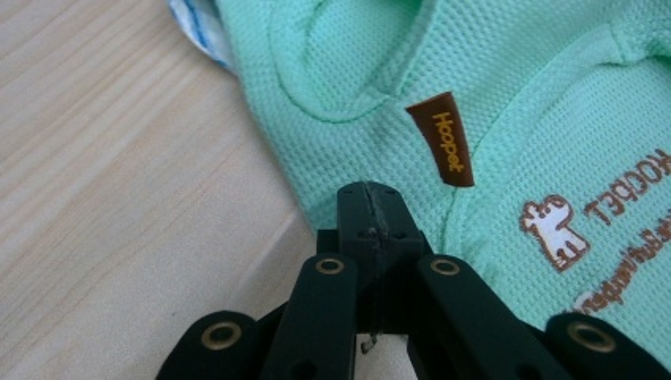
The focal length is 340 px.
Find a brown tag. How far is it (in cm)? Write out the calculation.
Position in the image: (434, 114)
Edges: (429, 100), (463, 186)
Apparent size = sqrt((463 - 429)^2 + (186 - 100)^2) = 92 px
Real size: about 2.6 cm
Distance from the camera = focal length * real size / apparent size = 340 * 2.6 / 92 = 9.6 cm
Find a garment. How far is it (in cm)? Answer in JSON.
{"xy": [551, 67], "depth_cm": 12.5}
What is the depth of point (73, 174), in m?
0.114
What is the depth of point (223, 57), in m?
0.124
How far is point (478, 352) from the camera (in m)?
0.049
